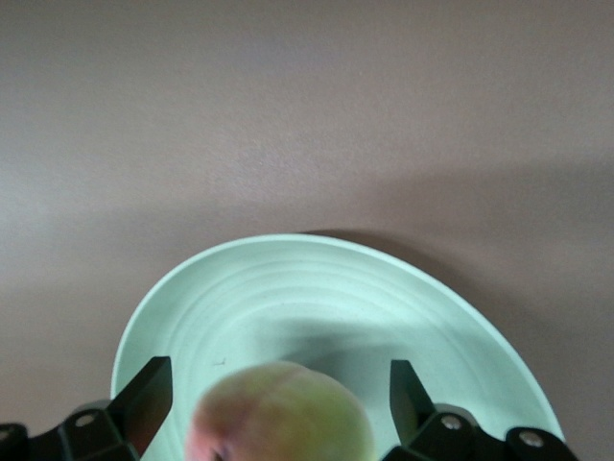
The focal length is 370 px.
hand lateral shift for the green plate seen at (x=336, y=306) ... Right: 0.025m.
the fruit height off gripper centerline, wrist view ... Down: 0.003m.
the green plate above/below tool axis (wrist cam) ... Up: 0.019m.
